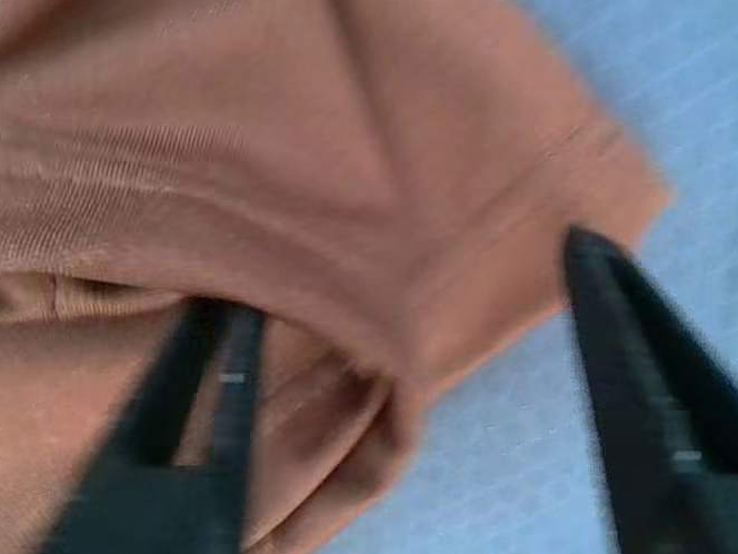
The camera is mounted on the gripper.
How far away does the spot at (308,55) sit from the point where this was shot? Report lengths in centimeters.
Estimated at 11.9 centimeters.

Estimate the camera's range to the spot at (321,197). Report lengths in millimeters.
That's 126 millimeters.

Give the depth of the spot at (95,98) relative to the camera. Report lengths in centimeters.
Roughly 11.6 centimeters from the viewpoint.

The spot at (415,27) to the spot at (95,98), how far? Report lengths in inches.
I'd say 2.2 inches.

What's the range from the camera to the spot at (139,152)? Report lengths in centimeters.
That's 11.8 centimeters.

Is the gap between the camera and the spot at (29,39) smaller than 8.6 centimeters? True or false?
False.

